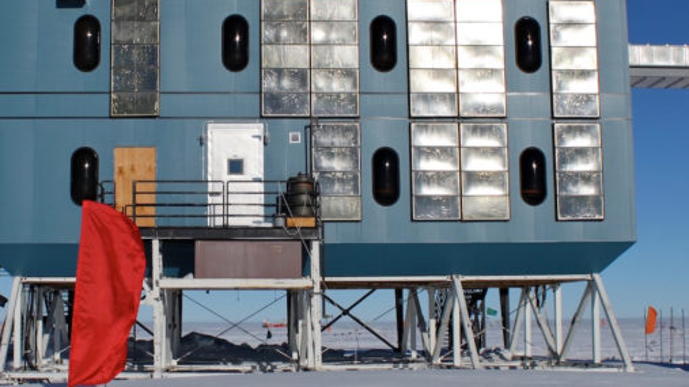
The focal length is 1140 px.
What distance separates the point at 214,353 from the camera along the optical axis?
1469 inches

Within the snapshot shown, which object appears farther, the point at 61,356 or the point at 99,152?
the point at 61,356

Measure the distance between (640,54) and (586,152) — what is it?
3817mm

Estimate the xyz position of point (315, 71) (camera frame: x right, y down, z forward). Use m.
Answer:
(-0.75, -3.22, 29.83)

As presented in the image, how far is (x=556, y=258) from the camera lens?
101ft

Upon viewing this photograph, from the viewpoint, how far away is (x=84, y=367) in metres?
17.8

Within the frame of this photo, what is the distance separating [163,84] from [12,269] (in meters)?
6.28

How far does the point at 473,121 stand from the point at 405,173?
230 cm

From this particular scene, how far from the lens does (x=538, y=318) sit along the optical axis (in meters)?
36.2

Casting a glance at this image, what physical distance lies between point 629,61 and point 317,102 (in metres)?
9.07

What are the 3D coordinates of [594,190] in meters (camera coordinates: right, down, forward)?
(6.60, -0.09, 30.67)

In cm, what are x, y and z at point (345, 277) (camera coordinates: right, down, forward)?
(3, 221, 3027)

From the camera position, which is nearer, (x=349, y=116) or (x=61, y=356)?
(x=349, y=116)

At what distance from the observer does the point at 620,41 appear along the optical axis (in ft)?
103

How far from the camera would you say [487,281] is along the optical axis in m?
31.2

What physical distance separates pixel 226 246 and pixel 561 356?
36.3ft

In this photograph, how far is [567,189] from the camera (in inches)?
1201

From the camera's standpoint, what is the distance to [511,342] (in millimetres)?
38108

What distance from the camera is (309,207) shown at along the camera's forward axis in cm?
2839

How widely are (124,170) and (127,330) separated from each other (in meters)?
11.5

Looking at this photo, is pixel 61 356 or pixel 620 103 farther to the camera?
pixel 61 356
